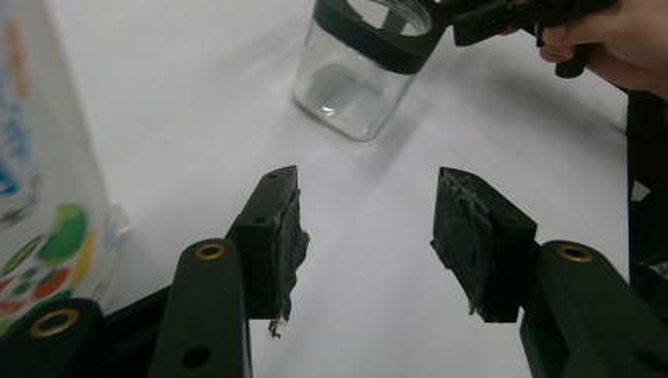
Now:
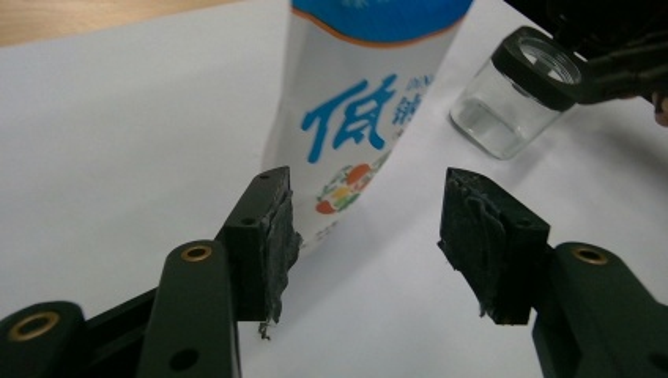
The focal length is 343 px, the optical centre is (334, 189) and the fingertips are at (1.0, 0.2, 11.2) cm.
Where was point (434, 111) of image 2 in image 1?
[273, 92]
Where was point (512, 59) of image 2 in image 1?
[338, 15]
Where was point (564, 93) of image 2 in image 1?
[407, 52]
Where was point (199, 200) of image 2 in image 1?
out of view
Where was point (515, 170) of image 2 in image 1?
[384, 151]
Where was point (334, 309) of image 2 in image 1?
out of view
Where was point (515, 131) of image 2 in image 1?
[384, 97]
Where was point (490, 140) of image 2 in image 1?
[350, 119]
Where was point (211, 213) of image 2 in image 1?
out of view
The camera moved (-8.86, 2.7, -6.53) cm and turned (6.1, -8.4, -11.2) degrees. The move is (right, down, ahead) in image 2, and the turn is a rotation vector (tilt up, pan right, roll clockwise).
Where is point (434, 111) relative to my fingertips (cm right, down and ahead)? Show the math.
Same point in image 1: (273, 92)
Lens distortion: small
Corrected for the turn = (273, 92) rotated by (-6.1, 8.4, 11.2) degrees = (340, 126)
Disparity in x = 340 - 434 = -94 px
Pixels from centre = 340 - 334 = 6 px
Depth = (focal length · move right - pixels from centre · move ahead) / disparity = (343 · (-8.86) - 6 · (-6.53)) / (-94) = (-3038.98 - (-39.18)) / (-94) = -2999.8 / (-94) = 31.9 cm
Right of the camera = (x - centre x) · depth / focal length = (434 - 334) · 31.9 / 343 = 9.3 cm
Down from the camera = (y - centre y) · depth / focal length = (111 - 189) · 31.9 / 343 = -7.3 cm
From the fingertips = (right, down, depth) - fingertips = (9.3, -7.3, 31.9) - (1.0, 0.2, 11.2) = (8.3, -7.5, 20.7) cm
Is that point where the fingertips would close? no
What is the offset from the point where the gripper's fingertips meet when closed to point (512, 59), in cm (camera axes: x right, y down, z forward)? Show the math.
Same point in image 1: (338, 15)
Lens distortion: small
Corrected for the turn = (338, 15) rotated by (-6.1, 8.4, 11.2) degrees = (417, 64)
Disparity in x = 417 - 512 = -95 px
Pixels from centre = 417 - 334 = 83 px
Depth = (focal length · move right - pixels from centre · move ahead) / disparity = (343 · (-8.86) - 83 · (-6.53)) / (-95) = (-3038.98 - (-541.99)) / (-95) = -2496.99 / (-95) = 26.3 cm
Right of the camera ≈ 13.8 cm
Down from the camera ≈ -10.1 cm
From the fingertips = (right, down, depth) - fingertips = (13.8, -10.1, 26.3) - (1.0, 0.2, 11.2) = (12.8, -10.3, 15.1) cm
Is that point where the fingertips would close? no
